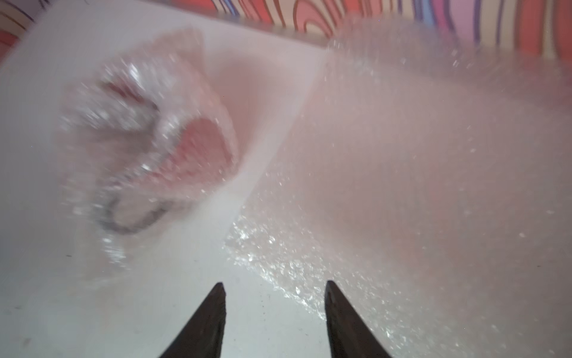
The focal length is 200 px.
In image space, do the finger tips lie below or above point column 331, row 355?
In the picture, the finger tips are above point column 331, row 355.
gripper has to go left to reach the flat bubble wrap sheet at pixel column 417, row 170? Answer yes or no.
No
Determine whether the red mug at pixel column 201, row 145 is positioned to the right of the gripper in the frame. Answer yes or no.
No
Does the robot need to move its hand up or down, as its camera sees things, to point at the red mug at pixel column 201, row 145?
Up, in its own frame.
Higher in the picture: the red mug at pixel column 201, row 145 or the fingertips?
In the picture, the red mug at pixel column 201, row 145 appears higher than the fingertips.
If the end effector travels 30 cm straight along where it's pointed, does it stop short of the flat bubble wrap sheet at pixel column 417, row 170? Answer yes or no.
No
